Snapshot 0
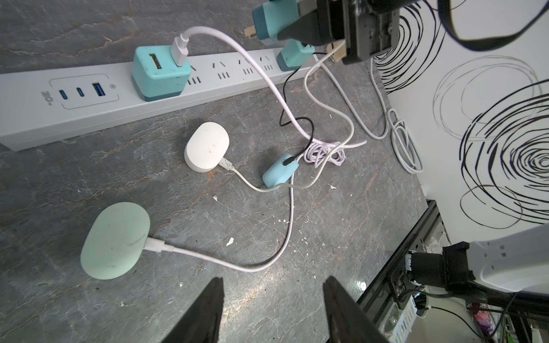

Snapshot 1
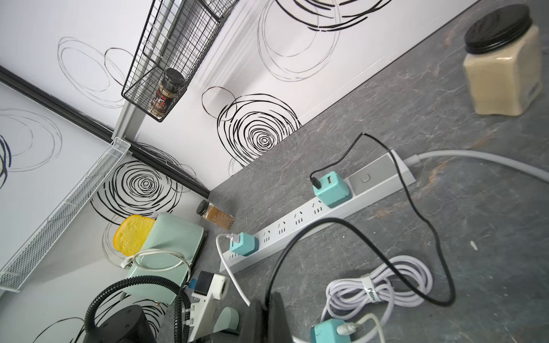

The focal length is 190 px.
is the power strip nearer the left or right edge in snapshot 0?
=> left
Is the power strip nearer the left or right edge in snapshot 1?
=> right
